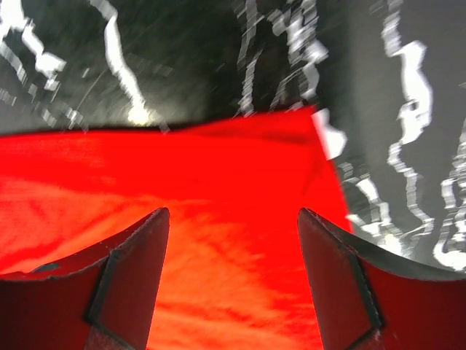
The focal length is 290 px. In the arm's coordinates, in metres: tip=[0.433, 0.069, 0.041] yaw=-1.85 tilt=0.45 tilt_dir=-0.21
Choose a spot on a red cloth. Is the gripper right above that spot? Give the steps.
Red cloth: at (234, 180)
Where the gripper would land: (234, 188)
Gap right in the picture ≈ 0.000 m
Gap up in the picture ≈ 0.006 m
Picture right, in the arm's axes = (cos(yaw), sin(yaw)) = (cos(-1.85), sin(-1.85)) = (-0.276, -0.961)
Picture up, in the arm's axes = (-sin(yaw), cos(yaw)) = (0.961, -0.276)
Move = gap right × picture right + gap up × picture up = 0.000 × (-0.276, -0.961) + 0.006 × (0.961, -0.276) = (0.006, -0.002) m
Target = tip + move = (0.433, 0.069) + (0.006, -0.002) = (0.439, 0.067) m
Distance to move = √(0.006² + (-0.002)²) = 0.006 m
Lined up (within 0.02 m)? 0.006 < 0.02, so yes
